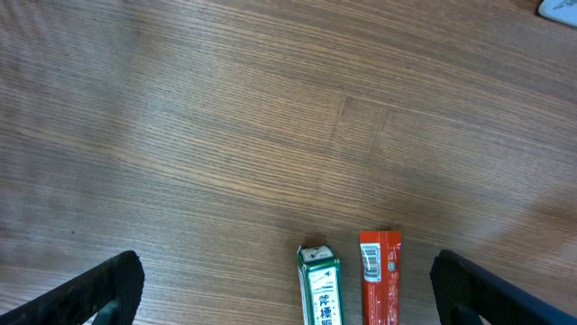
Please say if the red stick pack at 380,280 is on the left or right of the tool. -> Right.
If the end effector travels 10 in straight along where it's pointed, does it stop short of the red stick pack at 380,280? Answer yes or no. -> No.
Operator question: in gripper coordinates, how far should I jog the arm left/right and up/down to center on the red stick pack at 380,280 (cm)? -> Right: 7.8 cm, down: 12.6 cm.
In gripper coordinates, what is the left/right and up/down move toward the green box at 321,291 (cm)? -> Right: 2.5 cm, down: 11.5 cm.
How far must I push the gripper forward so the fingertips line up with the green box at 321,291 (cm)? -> 8.8 cm.
